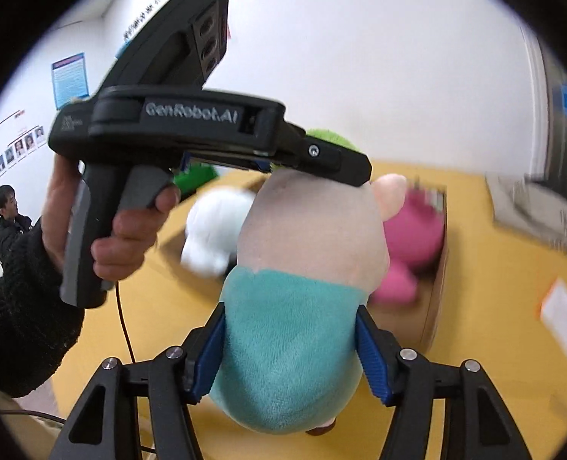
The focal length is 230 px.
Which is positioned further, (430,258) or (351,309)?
(430,258)

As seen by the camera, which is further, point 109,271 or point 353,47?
point 353,47

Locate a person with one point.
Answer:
[8,216]

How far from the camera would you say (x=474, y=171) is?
0.64m

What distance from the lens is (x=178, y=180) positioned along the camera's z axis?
4.020 feet

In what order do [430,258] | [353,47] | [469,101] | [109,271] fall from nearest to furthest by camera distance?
[109,271], [430,258], [469,101], [353,47]

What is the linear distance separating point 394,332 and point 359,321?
0.630 feet

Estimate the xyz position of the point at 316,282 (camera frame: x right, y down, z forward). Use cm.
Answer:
(1.5, 2.4, 10.6)

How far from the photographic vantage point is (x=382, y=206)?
0.15m

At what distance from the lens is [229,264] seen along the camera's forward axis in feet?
1.25

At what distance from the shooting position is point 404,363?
0.06 metres

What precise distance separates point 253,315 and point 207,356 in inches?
1.21

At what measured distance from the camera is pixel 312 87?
0.82 metres

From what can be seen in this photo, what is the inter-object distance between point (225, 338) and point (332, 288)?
0.185 feet

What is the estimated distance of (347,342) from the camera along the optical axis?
0.10m

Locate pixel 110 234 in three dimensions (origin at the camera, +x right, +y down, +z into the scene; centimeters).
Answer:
(-11.3, 0.1, 12.3)

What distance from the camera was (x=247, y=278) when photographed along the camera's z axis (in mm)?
114

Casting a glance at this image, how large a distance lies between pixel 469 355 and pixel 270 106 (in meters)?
0.32
